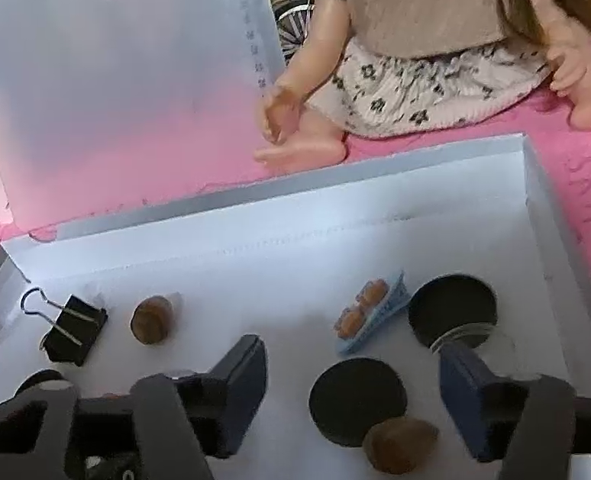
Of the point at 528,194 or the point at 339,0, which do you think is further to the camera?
the point at 339,0

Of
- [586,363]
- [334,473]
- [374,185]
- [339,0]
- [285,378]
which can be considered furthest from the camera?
[339,0]

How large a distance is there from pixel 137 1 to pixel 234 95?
3.66 inches

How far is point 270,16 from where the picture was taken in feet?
1.08

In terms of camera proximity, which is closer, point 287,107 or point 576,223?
point 576,223

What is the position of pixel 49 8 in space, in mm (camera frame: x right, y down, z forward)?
(-175, -156, 346)

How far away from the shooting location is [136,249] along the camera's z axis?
29.7 cm

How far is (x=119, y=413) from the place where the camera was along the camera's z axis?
0.281ft

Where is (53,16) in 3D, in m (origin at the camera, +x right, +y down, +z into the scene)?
(-0.171, -0.151, 0.347)

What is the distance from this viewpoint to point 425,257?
0.24 meters

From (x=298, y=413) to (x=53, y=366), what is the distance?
0.454ft

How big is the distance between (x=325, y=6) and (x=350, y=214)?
13.7 centimetres

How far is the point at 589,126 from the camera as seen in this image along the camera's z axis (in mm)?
263

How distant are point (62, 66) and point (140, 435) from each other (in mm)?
345

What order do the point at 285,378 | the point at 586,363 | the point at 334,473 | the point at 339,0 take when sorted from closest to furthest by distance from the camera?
the point at 586,363, the point at 334,473, the point at 285,378, the point at 339,0

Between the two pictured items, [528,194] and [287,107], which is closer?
[528,194]

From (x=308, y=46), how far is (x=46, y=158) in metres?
0.20

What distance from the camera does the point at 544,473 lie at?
63 millimetres

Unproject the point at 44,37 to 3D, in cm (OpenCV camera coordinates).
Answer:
(-17.8, -13.7, 35.2)

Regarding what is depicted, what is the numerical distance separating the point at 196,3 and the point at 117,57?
6.5 cm

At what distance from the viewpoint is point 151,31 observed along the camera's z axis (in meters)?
0.34

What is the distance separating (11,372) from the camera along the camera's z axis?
0.890ft

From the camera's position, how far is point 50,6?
0.35m
